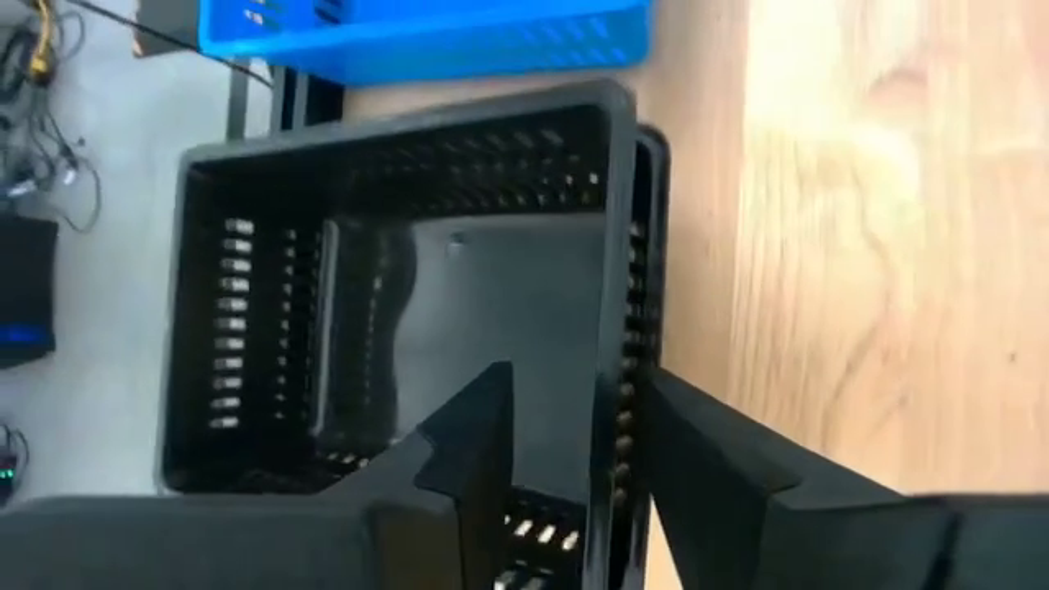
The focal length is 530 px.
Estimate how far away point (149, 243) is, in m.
1.626
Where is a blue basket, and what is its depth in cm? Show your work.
Location: (358, 41)
Endpoints: (200, 42), (648, 42)
Apparent size = 648 - 200 = 448 px
True size ≈ 13.6 cm
Distance from the camera = focal length · true size / apparent size = 530 · 13.6 / 448 = 16.1 cm
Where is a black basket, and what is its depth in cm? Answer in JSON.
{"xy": [420, 246], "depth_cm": 19.0}
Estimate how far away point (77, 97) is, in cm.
179.9
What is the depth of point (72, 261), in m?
1.784
